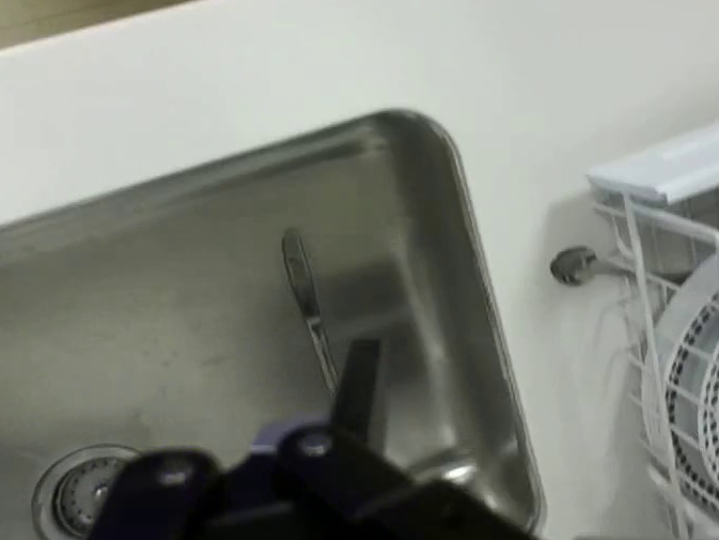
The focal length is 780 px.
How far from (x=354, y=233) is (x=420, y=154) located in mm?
157

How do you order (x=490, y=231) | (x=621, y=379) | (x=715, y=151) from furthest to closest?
(x=621, y=379), (x=490, y=231), (x=715, y=151)

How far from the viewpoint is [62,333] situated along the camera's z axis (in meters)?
0.721

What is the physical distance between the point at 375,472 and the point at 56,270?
2.136 feet

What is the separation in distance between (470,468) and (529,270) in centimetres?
27.8

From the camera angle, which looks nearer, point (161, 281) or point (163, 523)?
point (163, 523)

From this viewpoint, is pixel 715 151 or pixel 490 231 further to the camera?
pixel 490 231

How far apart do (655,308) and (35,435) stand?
554 millimetres

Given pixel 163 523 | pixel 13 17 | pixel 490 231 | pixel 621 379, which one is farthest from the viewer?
pixel 13 17

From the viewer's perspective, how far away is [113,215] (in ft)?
2.283

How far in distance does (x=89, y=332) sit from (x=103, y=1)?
831 millimetres

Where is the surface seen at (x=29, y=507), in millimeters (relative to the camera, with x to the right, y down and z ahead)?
(-298, 216, 750)

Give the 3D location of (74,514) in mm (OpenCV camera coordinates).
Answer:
(-263, 228, 761)

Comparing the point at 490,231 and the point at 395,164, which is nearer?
the point at 490,231

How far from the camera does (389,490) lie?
3.92 inches

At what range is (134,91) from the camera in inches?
20.59

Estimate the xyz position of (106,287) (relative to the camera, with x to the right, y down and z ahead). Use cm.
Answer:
(-22.1, 1.5, 72.1)

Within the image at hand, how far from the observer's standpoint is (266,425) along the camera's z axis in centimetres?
78.6

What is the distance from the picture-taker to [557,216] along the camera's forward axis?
603 mm

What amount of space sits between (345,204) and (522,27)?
0.255 m

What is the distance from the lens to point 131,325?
0.735m

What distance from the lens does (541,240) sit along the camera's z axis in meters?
0.607

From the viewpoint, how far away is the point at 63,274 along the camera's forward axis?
2.322 feet
